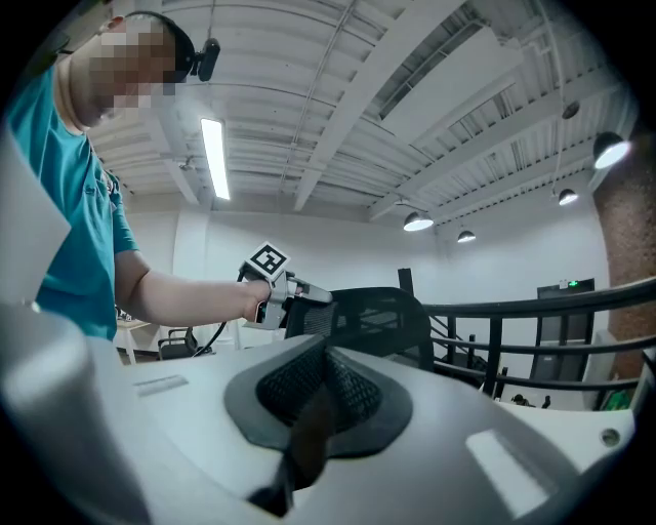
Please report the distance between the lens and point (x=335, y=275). around 3.15 m
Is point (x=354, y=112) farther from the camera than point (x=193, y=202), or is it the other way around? point (x=193, y=202)
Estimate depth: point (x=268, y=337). around 2.55 m
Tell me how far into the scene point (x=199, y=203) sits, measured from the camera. around 2.48 m
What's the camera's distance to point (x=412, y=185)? around 2.74 m
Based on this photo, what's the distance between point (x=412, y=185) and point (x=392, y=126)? around 1.41 m
